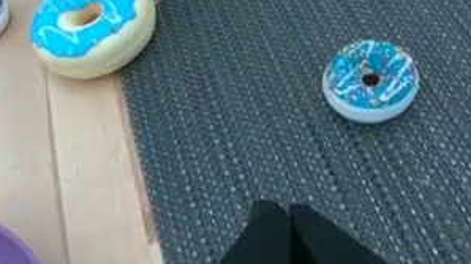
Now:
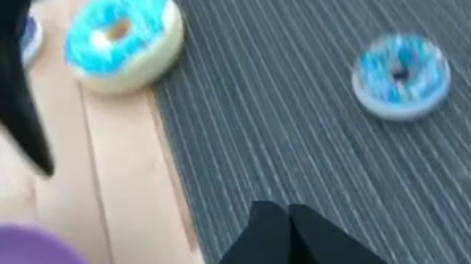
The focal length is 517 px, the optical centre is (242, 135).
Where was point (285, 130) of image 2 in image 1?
[252, 127]
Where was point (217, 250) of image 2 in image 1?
[176, 245]
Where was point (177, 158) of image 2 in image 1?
[141, 149]
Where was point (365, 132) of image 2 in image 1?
[332, 134]
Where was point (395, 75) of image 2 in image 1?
[365, 78]
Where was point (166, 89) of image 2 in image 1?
[134, 78]
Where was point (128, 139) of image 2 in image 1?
[91, 127]
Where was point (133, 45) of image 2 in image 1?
[102, 30]
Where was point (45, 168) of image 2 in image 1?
moved
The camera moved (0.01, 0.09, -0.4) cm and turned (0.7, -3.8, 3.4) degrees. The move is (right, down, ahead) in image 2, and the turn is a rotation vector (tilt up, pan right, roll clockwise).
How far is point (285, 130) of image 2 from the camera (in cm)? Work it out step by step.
Same point in image 1: (252, 127)
Lens distortion: small
Without the rotation = (252, 127) rotated by (-0.7, 3.8, -3.4) degrees = (286, 132)
Shift in y = 132 - 130 = 2 px, too small to triangulate
Depth: about 28.8 cm
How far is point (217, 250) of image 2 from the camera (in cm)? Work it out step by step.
Same point in image 1: (176, 245)
Lens distortion: small
Without the rotation = (176, 245) rotated by (-0.7, 3.8, -3.4) degrees = (217, 254)
Shift in y = 254 - 250 = 4 px, too small to triangulate
Depth: about 26.3 cm
